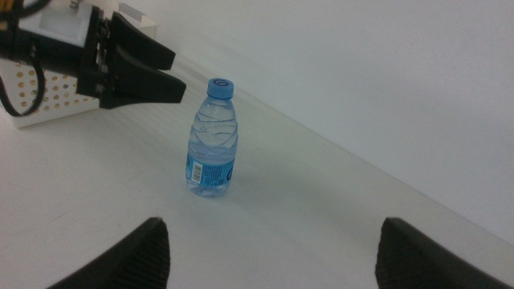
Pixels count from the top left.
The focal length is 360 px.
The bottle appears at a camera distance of 443 millimetres.
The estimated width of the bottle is 60 millimetres.
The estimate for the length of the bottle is 163 millimetres.
